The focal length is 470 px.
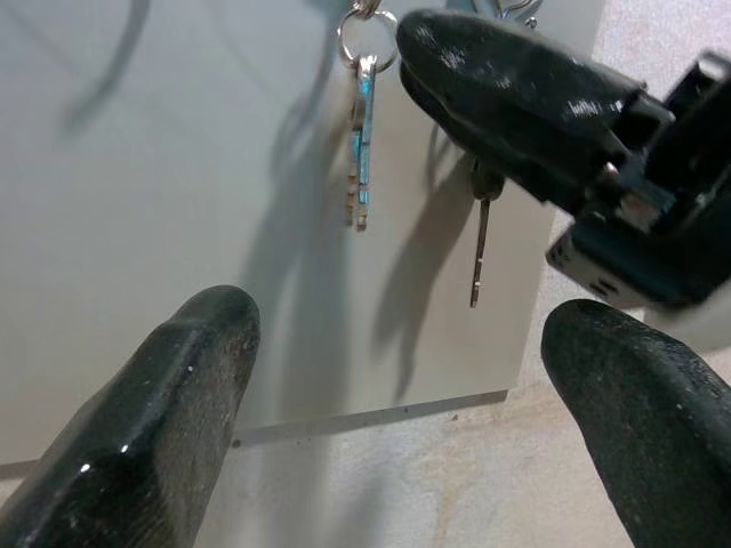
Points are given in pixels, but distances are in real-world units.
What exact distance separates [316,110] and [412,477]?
0.196 metres

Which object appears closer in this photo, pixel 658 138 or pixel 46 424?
pixel 658 138

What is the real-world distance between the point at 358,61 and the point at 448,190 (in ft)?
0.216

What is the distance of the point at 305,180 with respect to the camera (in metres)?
0.176

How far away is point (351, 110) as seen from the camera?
0.175 meters

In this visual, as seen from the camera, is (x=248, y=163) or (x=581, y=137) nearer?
(x=581, y=137)

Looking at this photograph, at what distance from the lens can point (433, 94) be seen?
128 mm

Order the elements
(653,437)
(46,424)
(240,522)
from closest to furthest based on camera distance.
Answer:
(653,437), (46,424), (240,522)

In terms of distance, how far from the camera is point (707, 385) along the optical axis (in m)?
0.064

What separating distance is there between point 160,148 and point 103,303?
0.057 metres

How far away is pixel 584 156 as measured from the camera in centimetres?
10.9

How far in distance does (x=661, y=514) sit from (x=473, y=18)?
112 millimetres

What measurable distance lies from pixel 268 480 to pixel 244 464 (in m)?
0.016

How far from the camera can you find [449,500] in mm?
272

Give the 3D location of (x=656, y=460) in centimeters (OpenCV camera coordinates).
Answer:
(4.0, 2.7, 6.6)

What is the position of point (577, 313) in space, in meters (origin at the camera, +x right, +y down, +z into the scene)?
(0.040, 0.008, 0.090)

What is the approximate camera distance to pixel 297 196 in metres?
0.177

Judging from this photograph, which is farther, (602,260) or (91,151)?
(91,151)

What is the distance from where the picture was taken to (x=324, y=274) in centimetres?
19.1

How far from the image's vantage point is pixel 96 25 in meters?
0.137

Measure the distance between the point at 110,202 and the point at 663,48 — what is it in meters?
0.269

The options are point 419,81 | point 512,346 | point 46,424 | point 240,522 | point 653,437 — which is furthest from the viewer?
point 512,346

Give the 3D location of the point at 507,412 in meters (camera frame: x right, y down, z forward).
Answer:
(0.078, 0.082, 0.270)
